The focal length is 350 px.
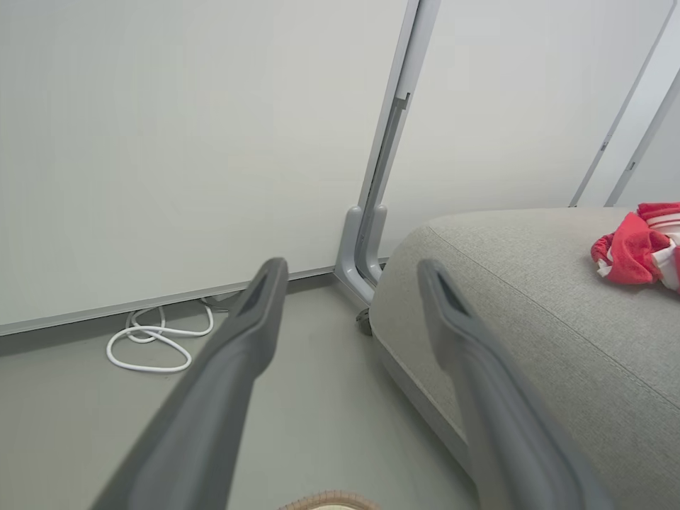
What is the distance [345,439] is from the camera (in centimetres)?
56.6

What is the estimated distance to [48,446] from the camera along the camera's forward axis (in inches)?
18.90

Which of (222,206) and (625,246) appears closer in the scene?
(625,246)

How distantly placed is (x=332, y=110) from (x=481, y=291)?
0.426m

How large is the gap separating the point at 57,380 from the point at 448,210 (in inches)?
37.01

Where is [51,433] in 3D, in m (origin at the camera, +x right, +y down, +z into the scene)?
(-0.403, 0.251, 0.495)

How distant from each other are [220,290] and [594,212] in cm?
83.2

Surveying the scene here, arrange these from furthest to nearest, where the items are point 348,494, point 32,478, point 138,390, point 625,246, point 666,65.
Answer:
point 666,65
point 138,390
point 32,478
point 625,246
point 348,494

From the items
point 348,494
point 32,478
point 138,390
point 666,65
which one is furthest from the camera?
point 666,65

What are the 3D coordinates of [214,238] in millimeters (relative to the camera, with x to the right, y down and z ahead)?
(-230, -31, 653)

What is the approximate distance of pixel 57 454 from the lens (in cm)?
47.5

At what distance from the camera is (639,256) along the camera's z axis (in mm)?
394

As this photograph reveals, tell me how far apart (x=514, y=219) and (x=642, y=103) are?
1.055m

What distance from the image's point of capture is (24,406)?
51.9 cm

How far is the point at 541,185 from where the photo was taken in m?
1.181

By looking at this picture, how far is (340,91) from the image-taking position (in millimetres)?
626

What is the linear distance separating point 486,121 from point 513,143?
6.61 inches

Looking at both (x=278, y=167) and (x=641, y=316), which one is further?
(x=278, y=167)

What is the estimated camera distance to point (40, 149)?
1.484 feet

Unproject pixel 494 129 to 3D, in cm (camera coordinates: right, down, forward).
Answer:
(42.2, -34.1, 90.0)

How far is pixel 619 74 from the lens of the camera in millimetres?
1061

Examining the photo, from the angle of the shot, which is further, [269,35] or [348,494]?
[269,35]

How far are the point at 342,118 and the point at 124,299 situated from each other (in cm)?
51.1
